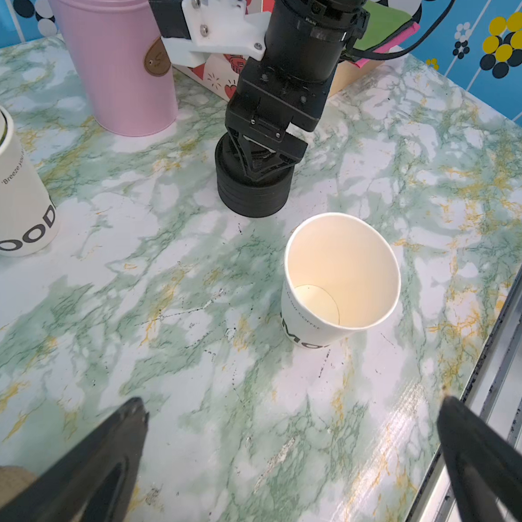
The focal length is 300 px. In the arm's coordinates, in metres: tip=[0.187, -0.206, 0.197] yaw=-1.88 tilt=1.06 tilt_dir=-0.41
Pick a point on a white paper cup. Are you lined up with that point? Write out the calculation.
White paper cup: at (341, 268)
Spot straight below the gripper: (248, 436)
Offset right in the picture: about 0.076 m
Offset up in the picture: about 0.125 m
Picture right, in the arm's axes = (cos(yaw), sin(yaw)) = (cos(-1.88), sin(-1.88)) = (-0.304, -0.953)
Picture up, in the arm's axes = (-sin(yaw), cos(yaw)) = (0.953, -0.304)
Move = offset right * picture right + offset up * picture up = 0.076 * (-0.304, -0.953) + 0.125 * (0.953, -0.304) = (0.096, -0.110) m
Goal = tip + move = (0.187, -0.206) + (0.096, -0.110) = (0.283, -0.316) m
Distance to move = sqrt(0.096^2 + (-0.110)^2) = 0.146 m
Lined up (within 0.02 m)? 0.146 >= 0.02, so no
